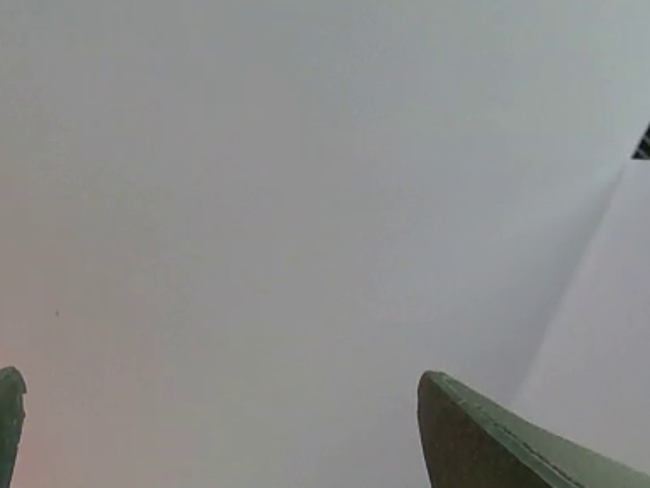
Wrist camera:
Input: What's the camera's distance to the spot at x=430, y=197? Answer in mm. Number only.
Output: 782
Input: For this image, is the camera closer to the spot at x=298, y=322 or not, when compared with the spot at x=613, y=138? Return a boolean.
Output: True
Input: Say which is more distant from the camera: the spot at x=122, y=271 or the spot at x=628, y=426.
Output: spot at x=628, y=426
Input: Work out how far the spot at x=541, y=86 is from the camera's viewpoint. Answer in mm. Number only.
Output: 829
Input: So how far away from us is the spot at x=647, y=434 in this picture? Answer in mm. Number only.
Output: 781
